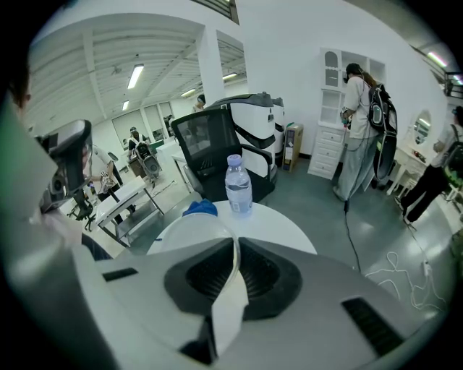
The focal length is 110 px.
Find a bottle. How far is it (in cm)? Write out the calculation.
Pixel: (239, 188)
Edges: (225, 184), (250, 183)
Size in the image = √((250 - 225)² + (184 - 183)²) = 25 px
Physical size ≈ 6.3 cm
Distance = focal length × physical size / size in the image = 110 × 6.3 / 25 = 27.7 cm
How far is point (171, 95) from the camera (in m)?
4.000
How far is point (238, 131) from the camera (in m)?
0.916
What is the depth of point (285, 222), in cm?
29.8
